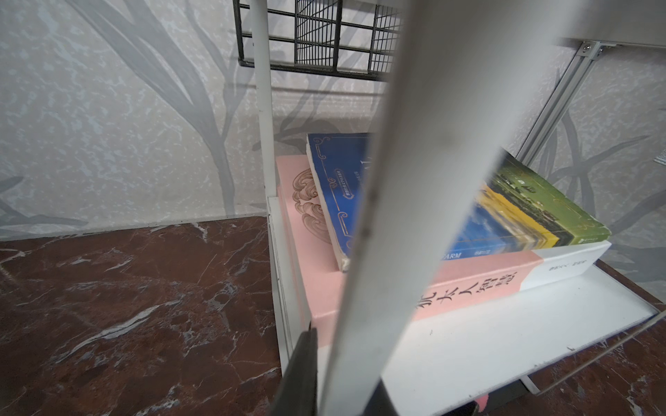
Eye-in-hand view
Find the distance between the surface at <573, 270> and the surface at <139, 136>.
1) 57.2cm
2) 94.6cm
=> 1) 57.2cm
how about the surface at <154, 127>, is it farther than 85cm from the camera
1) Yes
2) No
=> 2) No
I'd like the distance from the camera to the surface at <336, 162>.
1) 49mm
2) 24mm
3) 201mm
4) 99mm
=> 3) 201mm
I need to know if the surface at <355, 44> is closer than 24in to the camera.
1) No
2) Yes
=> 2) Yes
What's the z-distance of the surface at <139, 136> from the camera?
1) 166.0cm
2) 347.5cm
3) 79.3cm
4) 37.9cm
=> 4) 37.9cm
